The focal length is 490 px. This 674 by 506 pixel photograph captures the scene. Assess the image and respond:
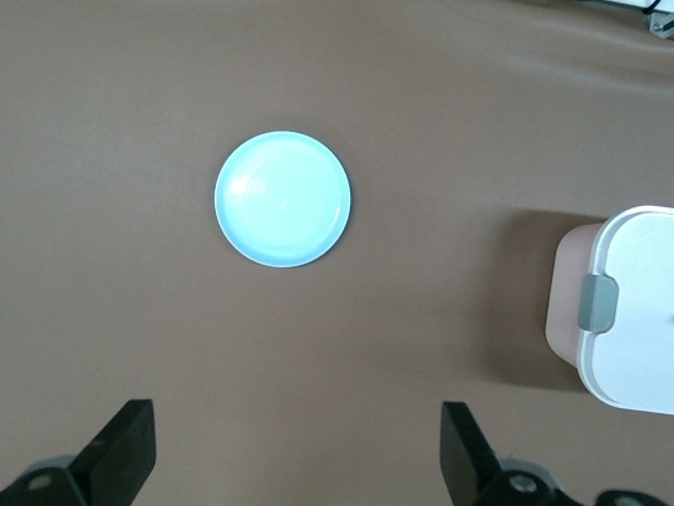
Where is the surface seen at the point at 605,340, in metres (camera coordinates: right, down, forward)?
(0.307, 0.100, 0.560)

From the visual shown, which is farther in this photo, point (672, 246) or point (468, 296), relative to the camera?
point (468, 296)

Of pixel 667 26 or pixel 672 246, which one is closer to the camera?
pixel 672 246

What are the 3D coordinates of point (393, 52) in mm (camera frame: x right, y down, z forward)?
(79, -282, 679)

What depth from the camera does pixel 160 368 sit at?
684 millimetres

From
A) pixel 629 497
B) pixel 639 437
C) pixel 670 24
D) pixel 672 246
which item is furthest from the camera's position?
pixel 639 437

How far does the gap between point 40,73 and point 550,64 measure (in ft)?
2.343

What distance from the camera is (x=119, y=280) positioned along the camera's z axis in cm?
67.4

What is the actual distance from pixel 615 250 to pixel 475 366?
0.257 metres

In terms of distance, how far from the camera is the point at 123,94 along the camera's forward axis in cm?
65.9

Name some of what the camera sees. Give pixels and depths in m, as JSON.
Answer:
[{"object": "blue plate", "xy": [283, 199], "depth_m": 0.673}]

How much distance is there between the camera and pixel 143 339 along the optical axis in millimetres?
680

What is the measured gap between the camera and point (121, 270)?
673mm

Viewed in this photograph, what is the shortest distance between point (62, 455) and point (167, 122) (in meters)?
0.493

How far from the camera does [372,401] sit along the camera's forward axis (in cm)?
70.5

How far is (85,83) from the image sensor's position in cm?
65.5

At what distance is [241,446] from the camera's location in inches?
27.46

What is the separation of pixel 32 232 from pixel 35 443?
0.299 metres
